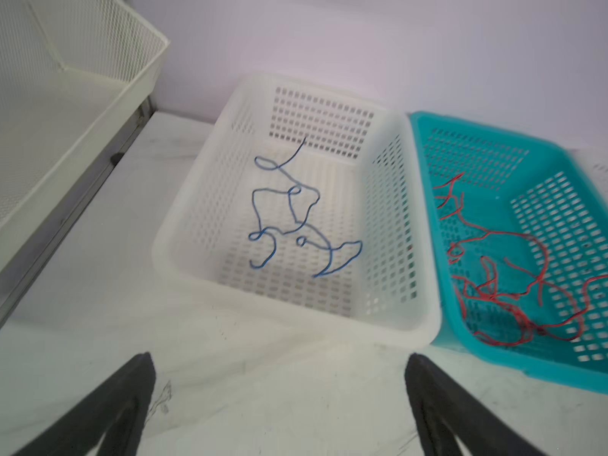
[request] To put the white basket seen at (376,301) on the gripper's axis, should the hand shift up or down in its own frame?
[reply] down
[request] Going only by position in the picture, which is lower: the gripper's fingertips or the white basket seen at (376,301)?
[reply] the gripper's fingertips
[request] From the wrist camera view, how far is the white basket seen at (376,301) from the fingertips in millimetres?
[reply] approximately 236 mm
